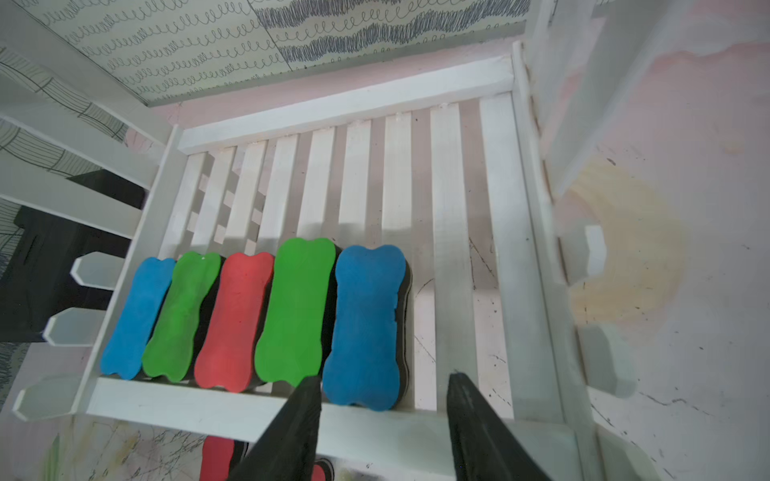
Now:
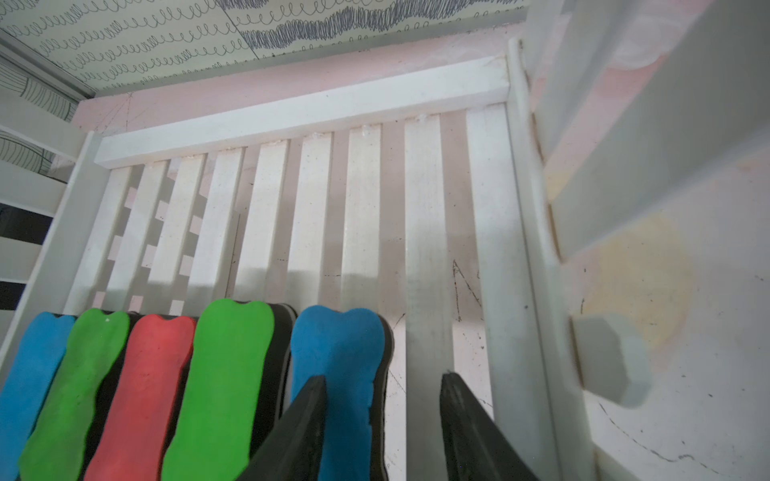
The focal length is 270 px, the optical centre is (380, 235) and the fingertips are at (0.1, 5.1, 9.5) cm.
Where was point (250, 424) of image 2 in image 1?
[321, 319]
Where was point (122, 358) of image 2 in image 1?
[218, 284]
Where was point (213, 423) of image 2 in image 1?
[292, 321]
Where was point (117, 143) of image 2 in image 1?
[196, 133]
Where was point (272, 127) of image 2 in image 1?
[325, 115]
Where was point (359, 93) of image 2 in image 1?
[395, 88]
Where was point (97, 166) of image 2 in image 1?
[179, 152]
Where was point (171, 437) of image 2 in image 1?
[260, 333]
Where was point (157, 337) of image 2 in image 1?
[244, 268]
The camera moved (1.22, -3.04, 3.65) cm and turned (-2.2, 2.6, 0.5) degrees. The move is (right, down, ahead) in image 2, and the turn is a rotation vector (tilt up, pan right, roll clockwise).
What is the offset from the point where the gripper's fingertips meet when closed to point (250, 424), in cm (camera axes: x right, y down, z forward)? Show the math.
Match in image 1: (321, 319)
Lens distortion: small
With the camera's turn undone = (321, 319) rotated by (2.2, -2.6, -0.5) degrees = (309, 309)
Disparity in y = 309 - 424 = -115 px
Pixels from centre = 309 - 235 = 74 px
Depth = (focal length * move down - pixels from centre * move ahead) / disparity = (270 * (-3.04) - 74 * 3.65) / (-115) = (-820.8 - 270.1) / (-115) = -1090.9 / (-115) = 9.5 cm
Right of the camera ~ -4.6 cm
Down from the camera ~ 6.2 cm
Offset = (right, down, depth) - fingertips = (-4.6, 6.2, 9.5) - (0.1, 5.1, 9.5) = (-4.7, 1.1, 0.0) cm
Between the fingers? maybe
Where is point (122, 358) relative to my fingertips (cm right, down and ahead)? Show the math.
Match in image 1: (218, 284)
Lens distortion: small
With the camera's turn undone = (218, 284) rotated by (2.2, -2.6, -0.5) degrees = (202, 276)
Disparity in y = 276 - 358 = -82 px
Pixels from centre = 276 - 235 = 41 px
Depth = (focal length * move down - pixels from centre * move ahead) / disparity = (270 * (-3.04) - 41 * 3.65) / (-82) = (-820.8 - 149.65) / (-82) = -970.45 / (-82) = 11.8 cm
Right of the camera ~ -11.3 cm
Down from the camera ~ 5.1 cm
Offset = (right, down, depth) - fingertips = (-11.3, 5.1, 11.8) - (0.1, 5.1, 9.5) = (-11.4, 0.0, 2.3) cm
Between the fingers? no
